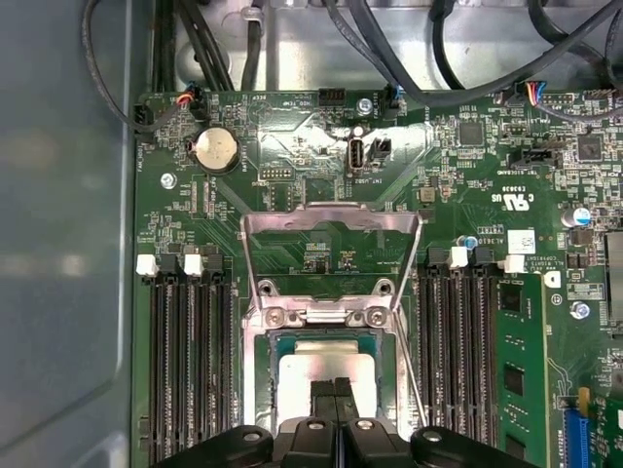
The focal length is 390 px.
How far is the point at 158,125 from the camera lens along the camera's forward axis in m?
0.169

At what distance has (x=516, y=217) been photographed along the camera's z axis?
0.184m

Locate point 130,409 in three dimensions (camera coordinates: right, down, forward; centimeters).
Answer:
(-8.3, 8.0, 17.8)

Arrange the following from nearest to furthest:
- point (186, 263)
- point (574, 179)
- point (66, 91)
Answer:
point (66, 91), point (186, 263), point (574, 179)

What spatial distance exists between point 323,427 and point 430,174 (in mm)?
126

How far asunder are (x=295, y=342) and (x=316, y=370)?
1.5 centimetres

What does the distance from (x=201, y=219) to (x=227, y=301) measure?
0.133 ft

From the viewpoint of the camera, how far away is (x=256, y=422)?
0.176 meters

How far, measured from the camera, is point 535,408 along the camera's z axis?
0.494 ft

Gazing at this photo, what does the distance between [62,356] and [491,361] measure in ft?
0.571

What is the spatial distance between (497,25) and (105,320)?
9.54 inches

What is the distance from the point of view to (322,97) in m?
0.185

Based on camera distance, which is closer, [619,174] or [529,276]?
[529,276]

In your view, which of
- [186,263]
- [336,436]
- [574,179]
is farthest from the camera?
[574,179]

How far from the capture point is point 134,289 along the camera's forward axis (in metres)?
0.179

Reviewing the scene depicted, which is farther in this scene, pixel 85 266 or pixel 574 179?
pixel 574 179

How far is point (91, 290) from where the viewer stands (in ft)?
0.499

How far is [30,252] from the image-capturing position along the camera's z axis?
0.387 feet

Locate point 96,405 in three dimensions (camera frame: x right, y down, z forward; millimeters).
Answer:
(-86, 67, 154)

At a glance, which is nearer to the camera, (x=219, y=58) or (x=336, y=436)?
(x=336, y=436)

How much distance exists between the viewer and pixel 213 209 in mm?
184

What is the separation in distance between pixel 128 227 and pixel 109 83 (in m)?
0.064

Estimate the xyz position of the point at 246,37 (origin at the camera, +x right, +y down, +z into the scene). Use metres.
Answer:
(-0.034, -0.108, 0.207)
